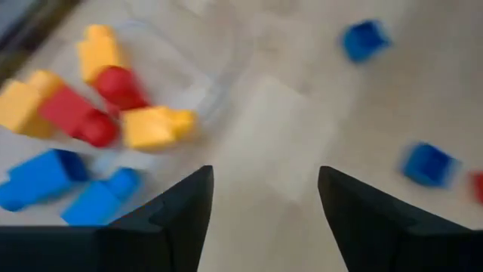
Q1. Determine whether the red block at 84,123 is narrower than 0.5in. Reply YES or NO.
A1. NO.

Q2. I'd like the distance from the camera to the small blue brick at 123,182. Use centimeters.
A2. 19.8cm.

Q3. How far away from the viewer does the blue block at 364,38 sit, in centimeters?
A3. 24.5cm.

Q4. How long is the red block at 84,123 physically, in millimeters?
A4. 60mm.

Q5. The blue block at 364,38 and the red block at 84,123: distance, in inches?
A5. 10.7in.

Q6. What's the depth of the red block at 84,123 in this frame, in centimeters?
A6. 19.8cm.

